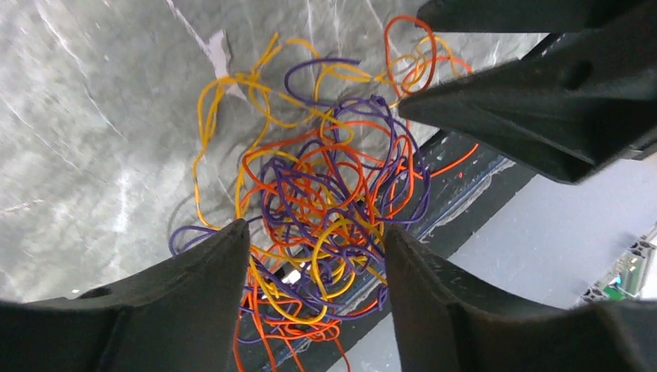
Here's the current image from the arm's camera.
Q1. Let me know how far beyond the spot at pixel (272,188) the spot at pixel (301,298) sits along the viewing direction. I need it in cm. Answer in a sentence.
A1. From the viewpoint, the spot at pixel (301,298) is farther than the spot at pixel (272,188) by approximately 5.1 cm.

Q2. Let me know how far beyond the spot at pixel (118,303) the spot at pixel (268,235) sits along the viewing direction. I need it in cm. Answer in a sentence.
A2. From the viewpoint, the spot at pixel (268,235) is farther than the spot at pixel (118,303) by approximately 15.4 cm.

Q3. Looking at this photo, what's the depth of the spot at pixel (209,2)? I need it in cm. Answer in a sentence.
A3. From the lens, the spot at pixel (209,2) is about 15.1 cm away.

